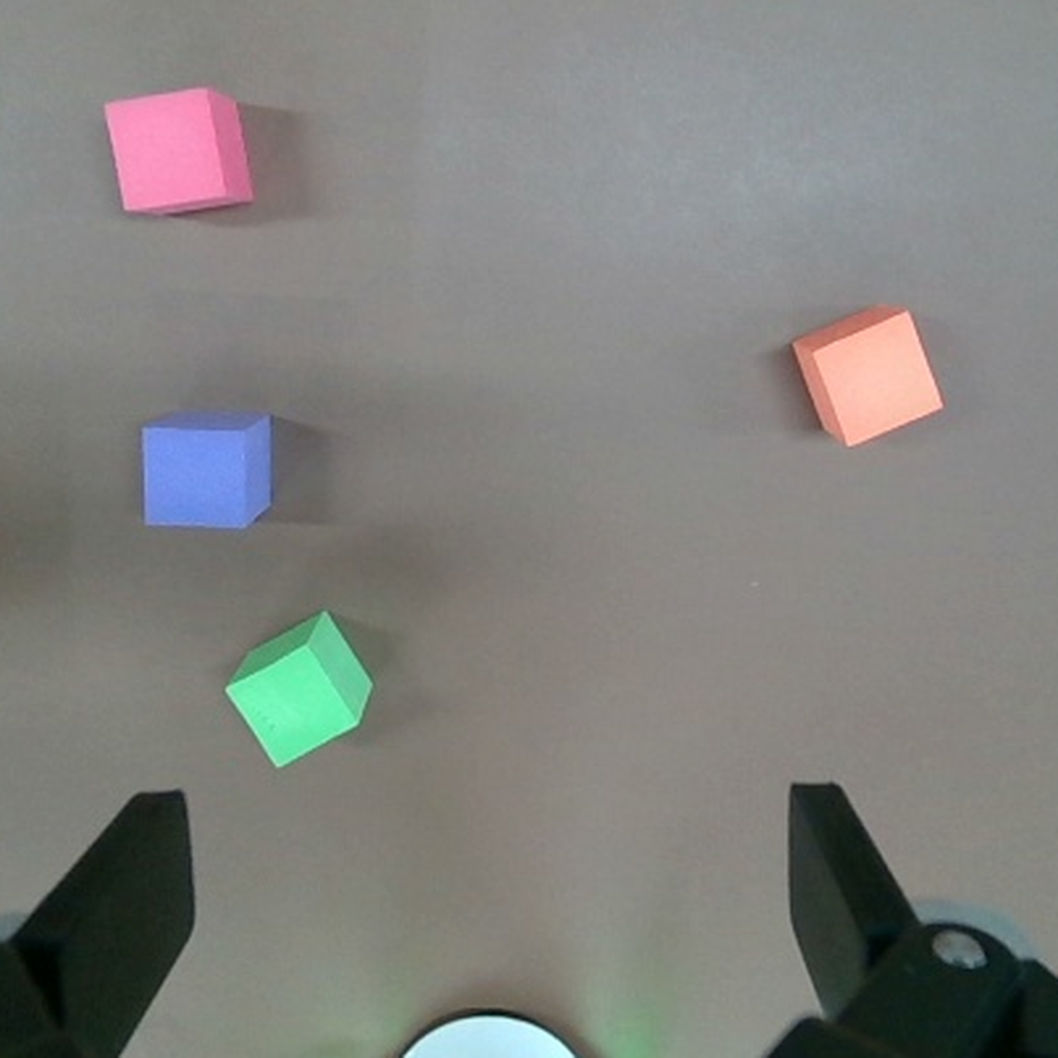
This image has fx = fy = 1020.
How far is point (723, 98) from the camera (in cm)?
61.7
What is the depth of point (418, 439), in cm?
65.3
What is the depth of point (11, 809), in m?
0.696
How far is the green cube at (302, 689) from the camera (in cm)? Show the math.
Real span ≈ 7.8 cm
Edge pixels: (246, 724), (355, 656)
Span in pixels = √((355 - 246)² + (724 - 656)²) = 128 px
Distance from the camera = focal length · real span / span in pixels = 1020 · 7.8 / 128 = 62.2 cm
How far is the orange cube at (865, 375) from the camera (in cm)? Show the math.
Real span ≈ 6.7 cm
Edge pixels: (813, 396), (923, 352)
Span in pixels = √((923 - 813)² + (396 - 352)²) = 118 px
Distance from the camera = focal length · real span / span in pixels = 1020 · 6.7 / 118 = 57.9 cm
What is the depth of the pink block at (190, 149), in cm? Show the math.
Real span ≈ 7.1 cm
Edge pixels: (116, 162), (243, 141)
Span in pixels = √((243 - 116)² + (162 - 141)²) = 129 px
Distance from the camera = focal length · real span / span in pixels = 1020 · 7.1 / 129 = 56.1 cm
